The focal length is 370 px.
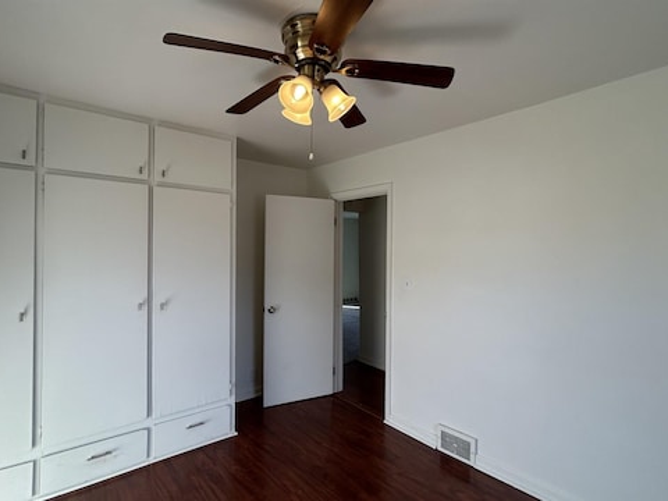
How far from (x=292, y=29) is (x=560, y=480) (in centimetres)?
271

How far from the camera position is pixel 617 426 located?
1.95 metres

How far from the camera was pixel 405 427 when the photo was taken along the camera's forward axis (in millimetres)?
3023

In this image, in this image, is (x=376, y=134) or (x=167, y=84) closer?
(x=167, y=84)

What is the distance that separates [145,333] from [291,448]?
4.42ft

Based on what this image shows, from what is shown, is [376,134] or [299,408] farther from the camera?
[299,408]

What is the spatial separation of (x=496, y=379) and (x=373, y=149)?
2.08 metres

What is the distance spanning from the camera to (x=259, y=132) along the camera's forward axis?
9.38 ft

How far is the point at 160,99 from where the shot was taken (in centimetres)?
222

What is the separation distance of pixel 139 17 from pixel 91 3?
159mm

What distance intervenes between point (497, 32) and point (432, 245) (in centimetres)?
161

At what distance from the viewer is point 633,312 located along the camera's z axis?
1.91 meters

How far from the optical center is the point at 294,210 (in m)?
3.65

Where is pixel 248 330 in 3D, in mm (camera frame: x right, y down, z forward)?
(-867, 808, 3723)

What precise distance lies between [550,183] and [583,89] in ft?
1.70

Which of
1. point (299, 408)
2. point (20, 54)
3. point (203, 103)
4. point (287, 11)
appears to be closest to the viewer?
point (287, 11)

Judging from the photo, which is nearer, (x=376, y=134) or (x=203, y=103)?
(x=203, y=103)

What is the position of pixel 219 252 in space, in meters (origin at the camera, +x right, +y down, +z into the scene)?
(-0.90, 0.02, 2.88)

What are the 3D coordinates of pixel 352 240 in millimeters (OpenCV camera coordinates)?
(439, -246, 8852)

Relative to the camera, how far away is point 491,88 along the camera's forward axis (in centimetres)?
205

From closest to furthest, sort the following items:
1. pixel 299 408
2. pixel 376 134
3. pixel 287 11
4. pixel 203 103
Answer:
pixel 287 11 → pixel 203 103 → pixel 376 134 → pixel 299 408

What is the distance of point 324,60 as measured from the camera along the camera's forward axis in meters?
1.40

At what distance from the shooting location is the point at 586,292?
208 cm
